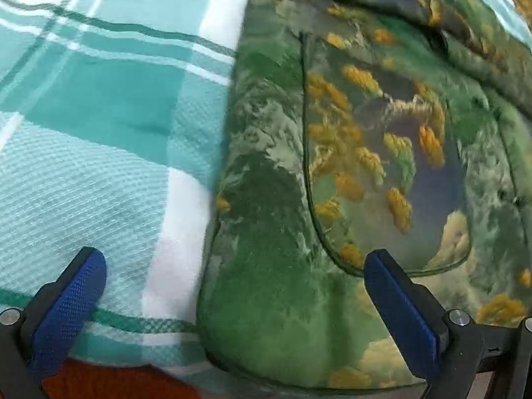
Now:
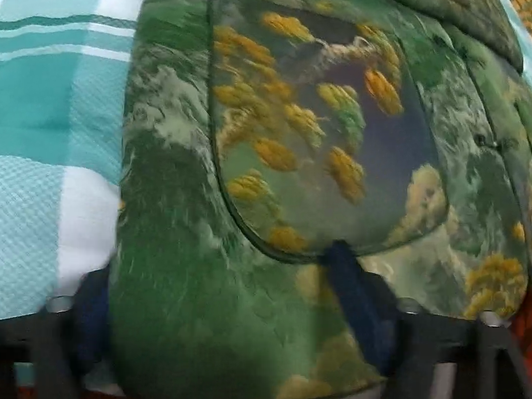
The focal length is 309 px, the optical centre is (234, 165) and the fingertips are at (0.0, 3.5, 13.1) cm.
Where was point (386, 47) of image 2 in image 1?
[436, 106]
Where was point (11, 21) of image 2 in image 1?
[111, 23]
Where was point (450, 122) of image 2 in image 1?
[479, 177]
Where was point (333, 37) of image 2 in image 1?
[397, 93]
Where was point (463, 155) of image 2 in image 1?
[487, 206]
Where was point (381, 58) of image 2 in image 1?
[432, 116]
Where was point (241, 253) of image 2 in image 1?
[319, 261]
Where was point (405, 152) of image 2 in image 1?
[443, 198]
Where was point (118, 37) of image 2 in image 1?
[218, 62]
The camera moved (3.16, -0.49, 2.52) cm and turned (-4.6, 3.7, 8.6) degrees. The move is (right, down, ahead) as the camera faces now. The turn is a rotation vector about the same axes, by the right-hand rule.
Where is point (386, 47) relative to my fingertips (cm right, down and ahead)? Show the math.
In image 1: (436, 106)
Lens distortion: too large to triangulate
Depth ≈ 17.6 cm
Right of the camera ≈ 10.1 cm
Down from the camera ≈ -7.9 cm
Offset = (right, down, depth) - fingertips = (10.1, -7.9, 17.6) - (0.0, 3.5, 13.1) = (10.1, -11.4, 4.5) cm
Between the fingers? no
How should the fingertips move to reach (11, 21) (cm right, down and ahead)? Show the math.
In image 1: (111, 23)
Lens distortion: too large to triangulate
Depth ≈ 13.9 cm
Right of the camera ≈ -13.9 cm
Down from the camera ≈ -9.0 cm
Offset = (right, down, depth) - fingertips = (-13.9, -9.0, 13.9) - (0.0, 3.5, 13.1) = (-13.9, -12.5, 0.8) cm
Between the fingers? no
